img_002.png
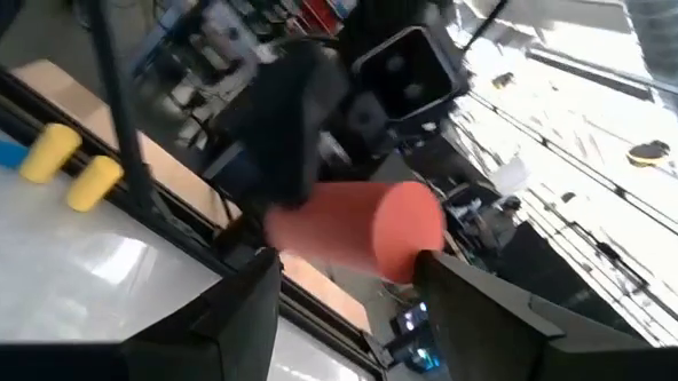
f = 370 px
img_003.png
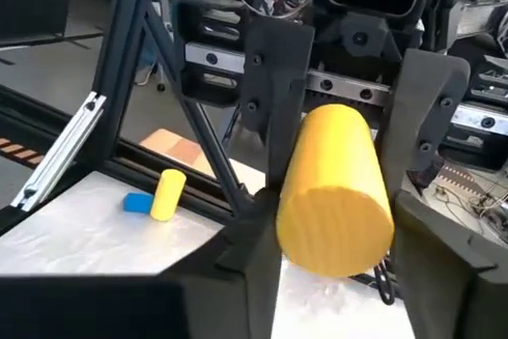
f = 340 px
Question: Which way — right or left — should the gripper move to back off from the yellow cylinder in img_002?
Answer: right

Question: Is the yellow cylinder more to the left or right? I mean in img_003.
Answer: right

